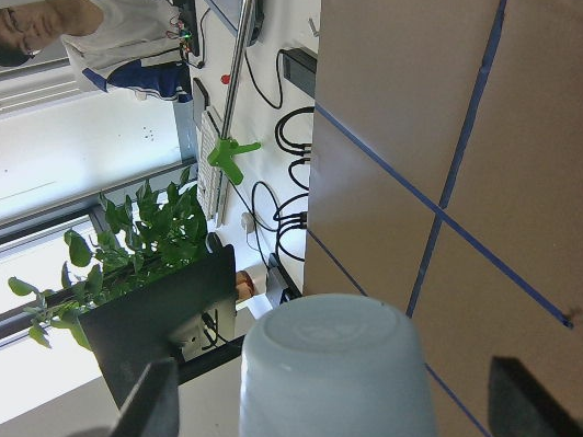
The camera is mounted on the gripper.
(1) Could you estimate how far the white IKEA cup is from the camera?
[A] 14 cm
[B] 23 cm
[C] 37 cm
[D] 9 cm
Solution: [A]
